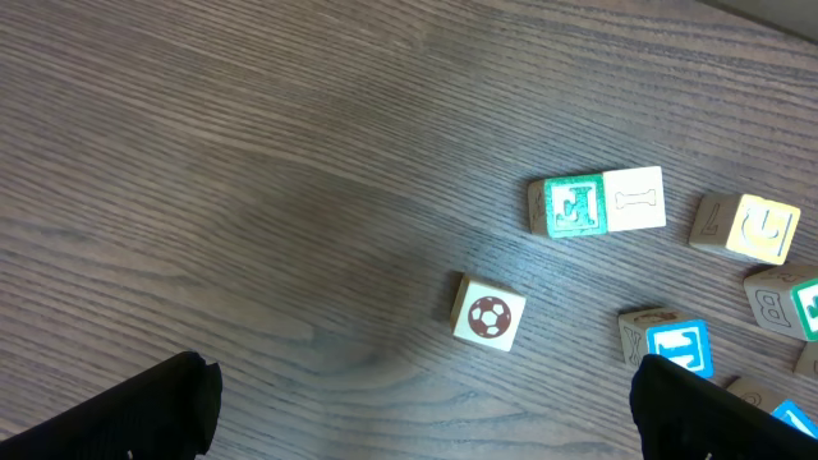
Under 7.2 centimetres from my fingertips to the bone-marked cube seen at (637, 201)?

no

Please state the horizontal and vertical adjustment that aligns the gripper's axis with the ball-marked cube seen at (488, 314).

right: 4.1 centimetres / down: 5.9 centimetres

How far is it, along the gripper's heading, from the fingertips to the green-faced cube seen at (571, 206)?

12.3 centimetres

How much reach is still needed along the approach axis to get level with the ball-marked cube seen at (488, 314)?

10.0 centimetres

